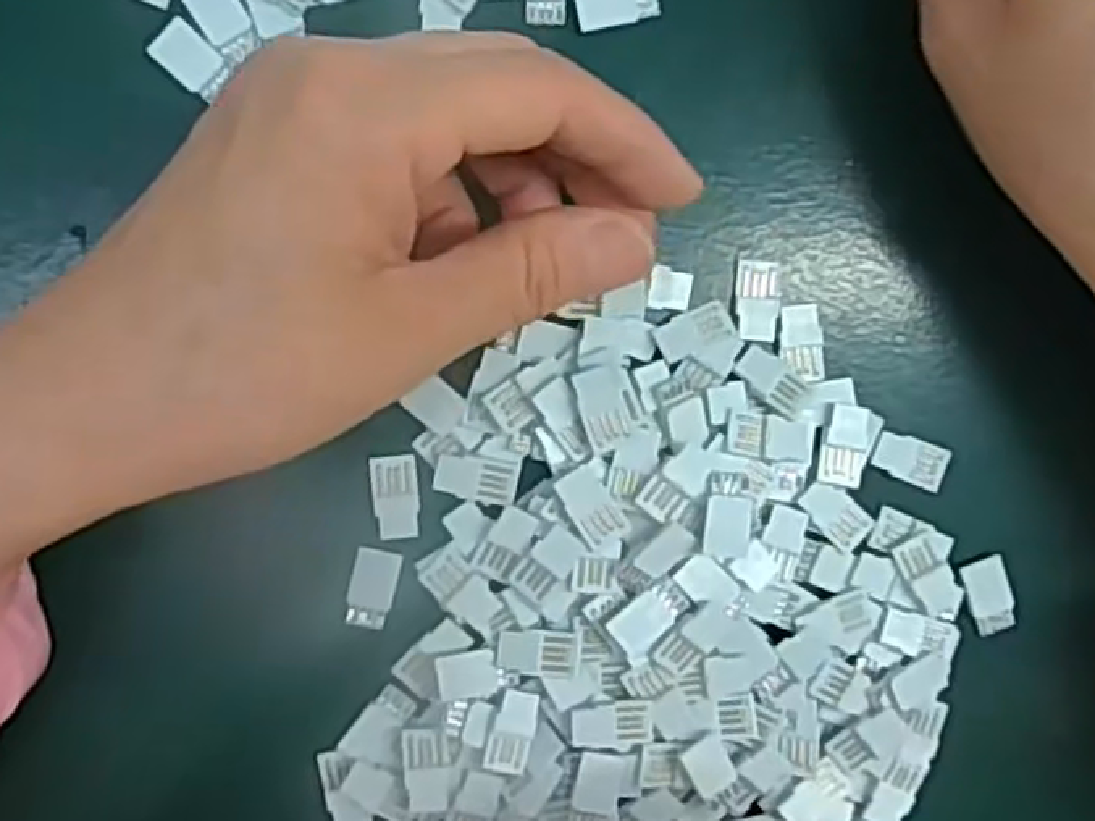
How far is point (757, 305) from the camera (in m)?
0.28
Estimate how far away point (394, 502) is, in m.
0.28
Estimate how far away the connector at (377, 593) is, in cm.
28.3
